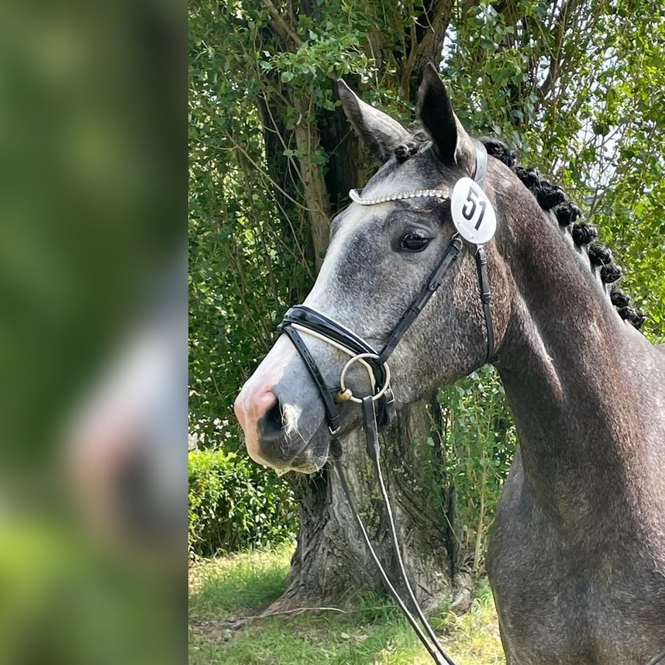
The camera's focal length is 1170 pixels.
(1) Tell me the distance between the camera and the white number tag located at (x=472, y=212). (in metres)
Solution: 1.89
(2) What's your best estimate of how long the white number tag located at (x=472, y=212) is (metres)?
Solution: 0.11
